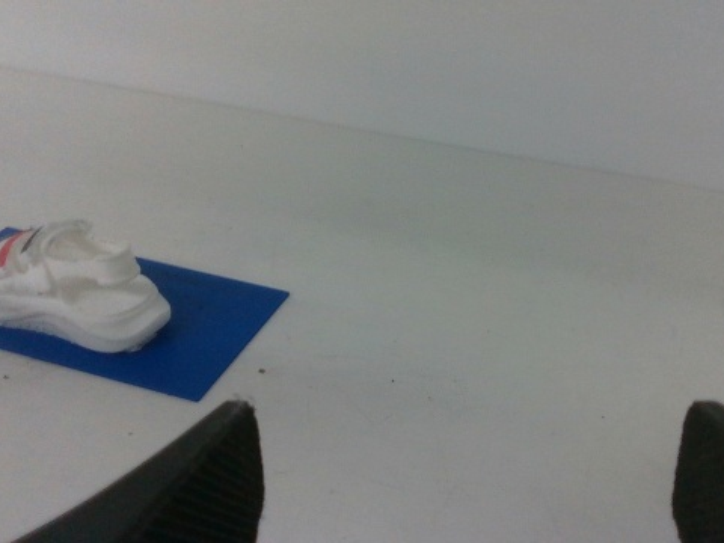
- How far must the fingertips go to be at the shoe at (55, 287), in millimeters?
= 292
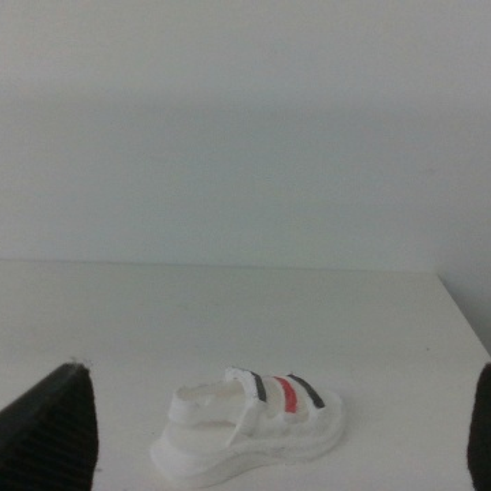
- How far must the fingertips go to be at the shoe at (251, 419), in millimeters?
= 283
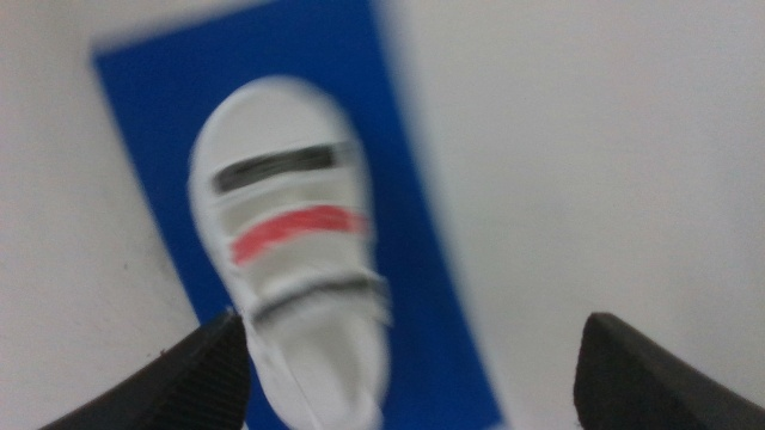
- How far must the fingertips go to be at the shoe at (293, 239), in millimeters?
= 53
